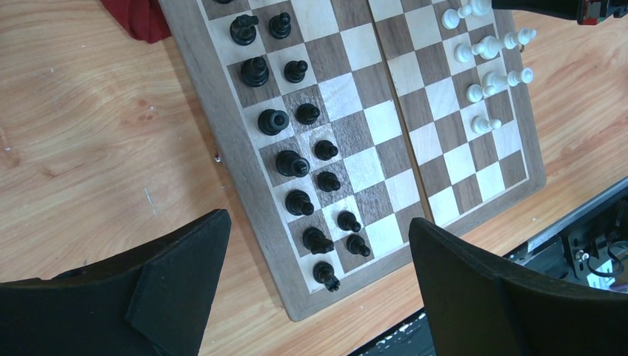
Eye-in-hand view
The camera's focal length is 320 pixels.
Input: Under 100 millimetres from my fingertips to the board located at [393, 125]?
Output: no
